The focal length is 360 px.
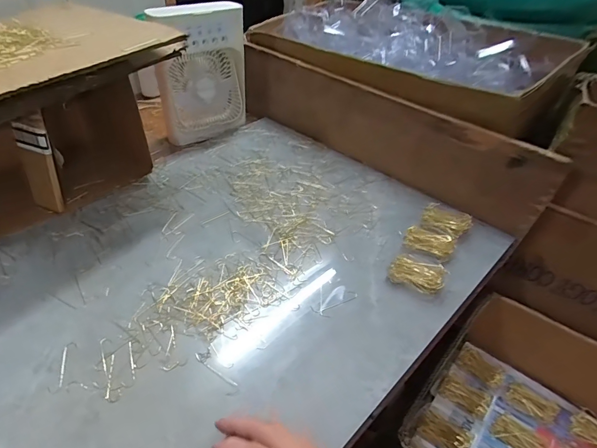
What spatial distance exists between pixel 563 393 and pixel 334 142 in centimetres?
65.5

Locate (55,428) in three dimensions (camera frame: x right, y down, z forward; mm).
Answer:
(-250, 210, 337)

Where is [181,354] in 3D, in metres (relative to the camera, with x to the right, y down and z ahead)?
(-0.142, 0.156, 0.413)

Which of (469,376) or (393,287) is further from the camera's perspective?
(469,376)

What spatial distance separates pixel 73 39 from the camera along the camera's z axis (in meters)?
0.52

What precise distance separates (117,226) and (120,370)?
10.60 inches

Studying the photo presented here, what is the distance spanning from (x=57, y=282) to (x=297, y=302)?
13.42 inches

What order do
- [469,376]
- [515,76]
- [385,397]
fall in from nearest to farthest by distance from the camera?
[385,397]
[469,376]
[515,76]

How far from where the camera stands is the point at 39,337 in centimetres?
41.3

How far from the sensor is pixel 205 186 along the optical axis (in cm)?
69.3

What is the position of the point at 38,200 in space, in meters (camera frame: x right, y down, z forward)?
(-0.444, -0.040, 0.588)

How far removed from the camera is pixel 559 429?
58.3 centimetres

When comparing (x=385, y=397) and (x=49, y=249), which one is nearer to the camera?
(x=385, y=397)

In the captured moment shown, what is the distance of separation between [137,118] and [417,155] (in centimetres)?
53.0

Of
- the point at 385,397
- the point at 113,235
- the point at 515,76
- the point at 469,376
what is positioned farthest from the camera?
the point at 515,76

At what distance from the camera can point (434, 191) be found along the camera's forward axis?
766 mm

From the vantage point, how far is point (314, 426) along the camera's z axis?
1.223 feet

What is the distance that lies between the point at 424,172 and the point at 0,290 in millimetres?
751

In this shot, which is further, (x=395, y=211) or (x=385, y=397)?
(x=395, y=211)

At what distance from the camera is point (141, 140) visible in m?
0.64

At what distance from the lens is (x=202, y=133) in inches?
33.42

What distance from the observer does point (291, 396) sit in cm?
39.2

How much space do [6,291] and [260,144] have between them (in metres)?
0.55
